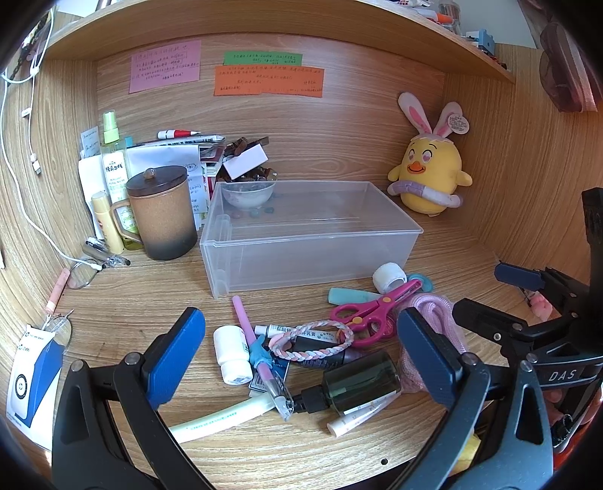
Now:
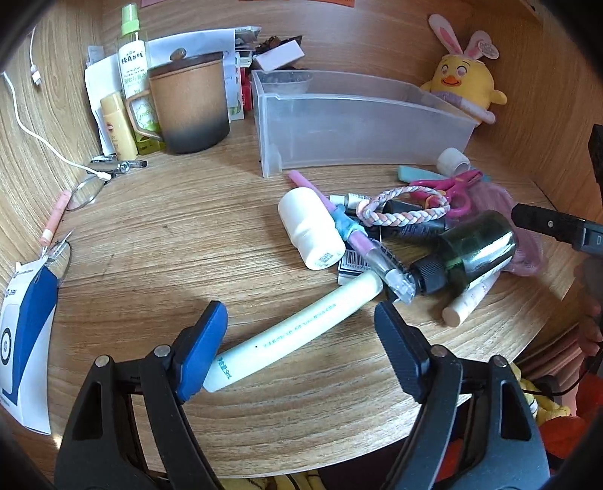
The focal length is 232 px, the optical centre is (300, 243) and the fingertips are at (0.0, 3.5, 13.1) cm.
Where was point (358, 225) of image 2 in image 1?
[267, 357]
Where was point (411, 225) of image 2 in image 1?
[309, 360]
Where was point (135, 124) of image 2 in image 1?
[120, 227]
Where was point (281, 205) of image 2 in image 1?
[214, 337]
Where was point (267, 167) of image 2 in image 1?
[216, 290]
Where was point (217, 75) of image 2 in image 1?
[182, 196]
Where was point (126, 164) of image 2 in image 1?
[114, 259]
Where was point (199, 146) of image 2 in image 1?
[170, 256]
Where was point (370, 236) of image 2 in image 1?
[276, 365]
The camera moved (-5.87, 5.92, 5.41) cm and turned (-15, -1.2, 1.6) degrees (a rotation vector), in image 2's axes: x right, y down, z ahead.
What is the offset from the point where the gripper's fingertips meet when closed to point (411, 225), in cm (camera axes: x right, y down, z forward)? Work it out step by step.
In image 1: (309, 360)
Lens distortion: too large to triangulate
Estimated depth: about 14.0 cm
Right of the camera: about 7.3 cm
Down from the camera: about -1.2 cm
Offset = (right, down, depth) - fingertips = (7.3, -1.2, 14.0) - (0.0, 3.5, 13.1) = (7.3, -4.7, 0.9) cm
Would closing now pinch that exact spot? no
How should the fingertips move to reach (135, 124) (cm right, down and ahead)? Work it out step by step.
In image 1: (120, 227)
Lens distortion: too large to triangulate
Estimated depth: about 19.4 cm
Right of the camera: about -19.4 cm
Down from the camera: about -14.1 cm
Offset = (right, down, depth) - fingertips = (-19.4, -14.1, 19.4) - (0.0, 3.5, 13.1) = (-19.4, -17.6, 6.3) cm
Would closing now pinch that exact spot? no
